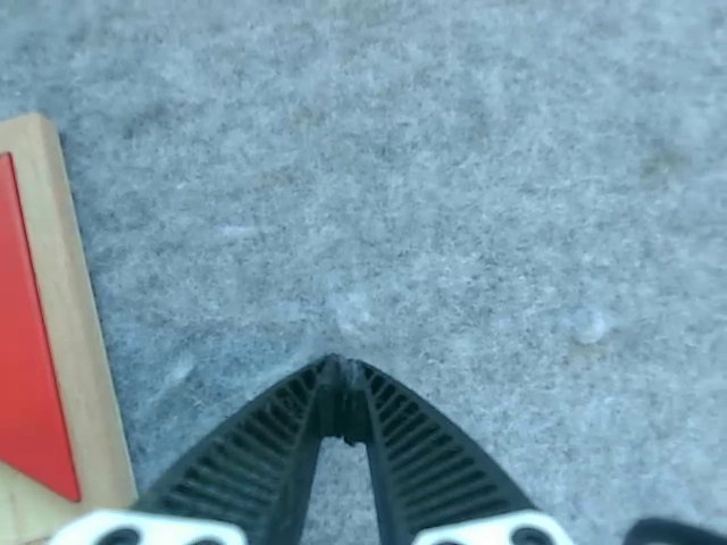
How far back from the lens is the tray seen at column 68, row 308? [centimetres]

13.8 cm

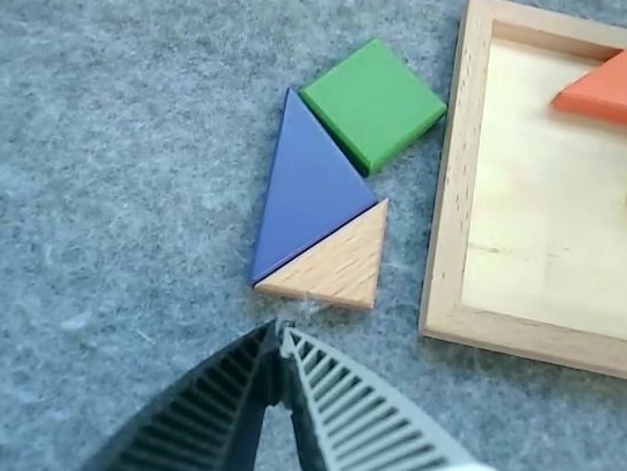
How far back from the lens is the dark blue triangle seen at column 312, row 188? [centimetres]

15.2 cm

